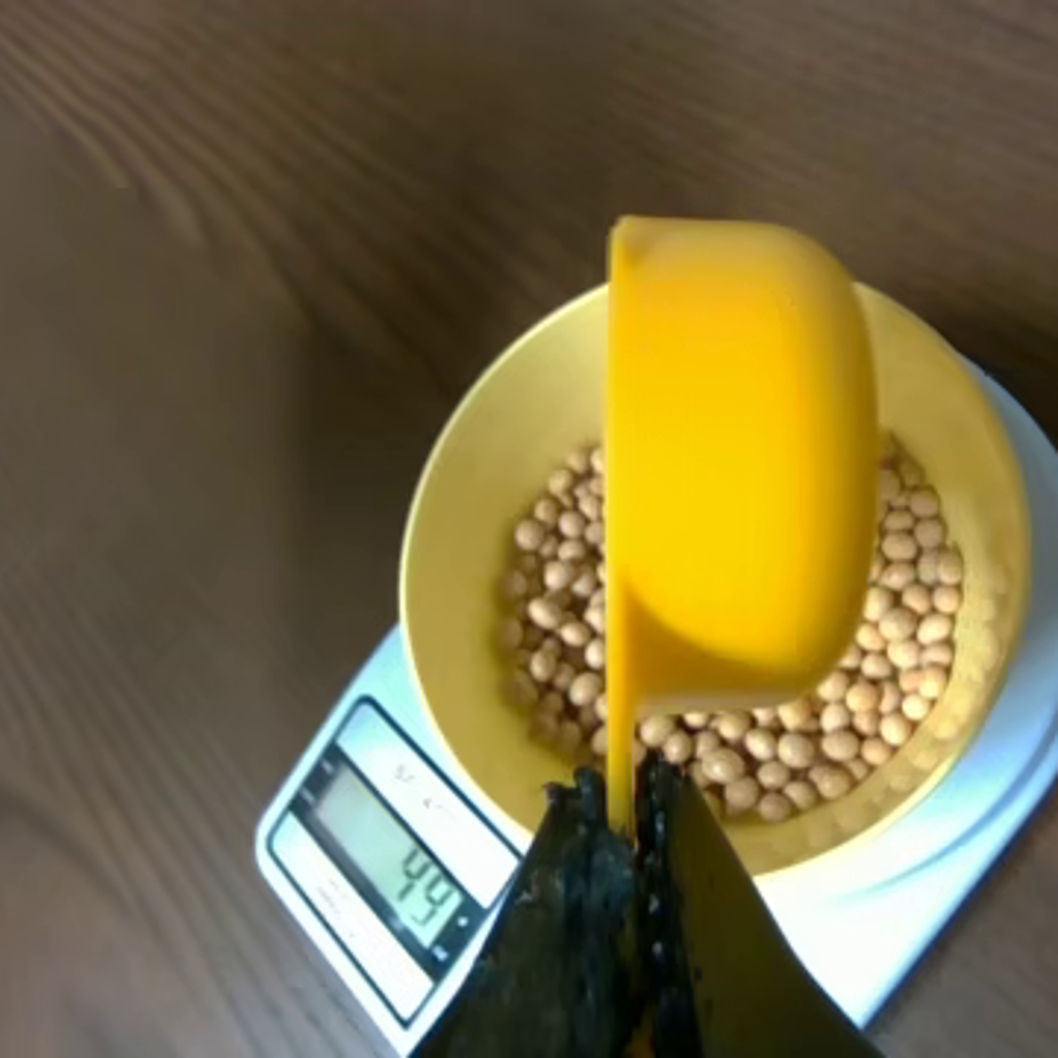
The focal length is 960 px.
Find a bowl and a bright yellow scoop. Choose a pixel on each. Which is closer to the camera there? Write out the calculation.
Bowl: pixel (527, 415), depth ≈ 21.2 cm
Bright yellow scoop: pixel (742, 380), depth ≈ 10.0 cm
Comparison: 10.0 < 21.2
Closer to the camera: bright yellow scoop
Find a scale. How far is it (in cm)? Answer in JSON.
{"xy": [389, 850], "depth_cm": 25.4}
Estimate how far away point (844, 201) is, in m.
0.282
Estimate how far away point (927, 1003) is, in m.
0.214
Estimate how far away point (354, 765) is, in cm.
26.3
